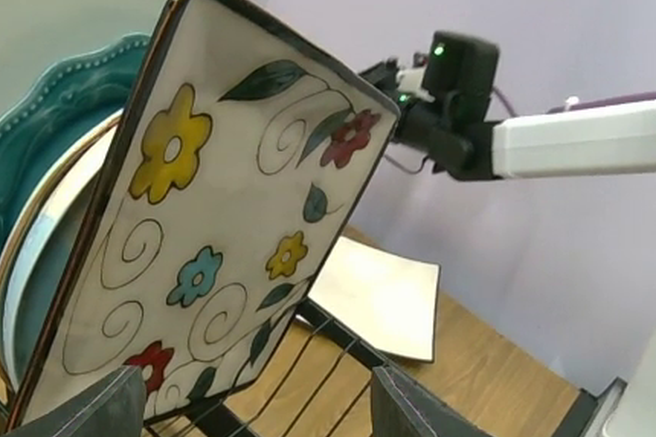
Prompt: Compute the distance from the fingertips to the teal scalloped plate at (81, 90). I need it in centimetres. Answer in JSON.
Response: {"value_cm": 18.4}

